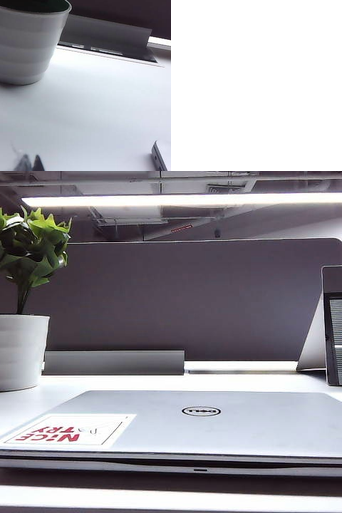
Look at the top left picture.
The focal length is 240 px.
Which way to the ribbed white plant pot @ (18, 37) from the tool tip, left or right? left
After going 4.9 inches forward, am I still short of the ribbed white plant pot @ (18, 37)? yes
